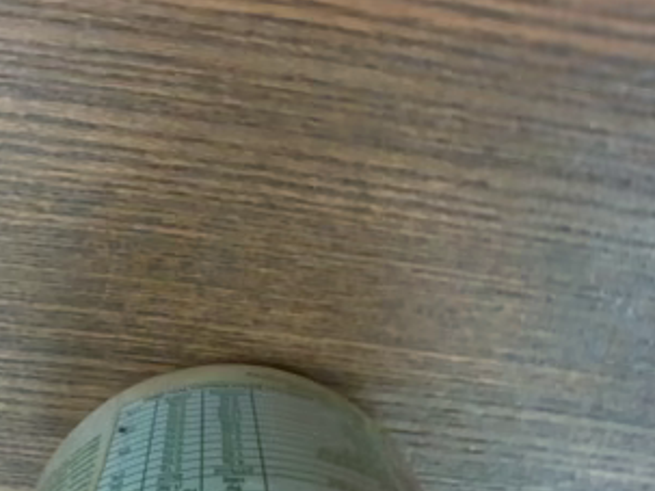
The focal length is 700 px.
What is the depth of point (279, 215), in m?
0.111
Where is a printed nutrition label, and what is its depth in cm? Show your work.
Position in the image: (228, 453)
Opposite edges: (104, 467), (393, 472)
Apparent size = √((393 - 104)² + (472 - 467)²) = 289 px
True size ≈ 4.0 cm
Depth = focal length × true size / apparent size = 700 × 4.0 / 289 = 9.7 cm
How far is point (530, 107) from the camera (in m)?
0.107
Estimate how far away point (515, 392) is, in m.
0.122
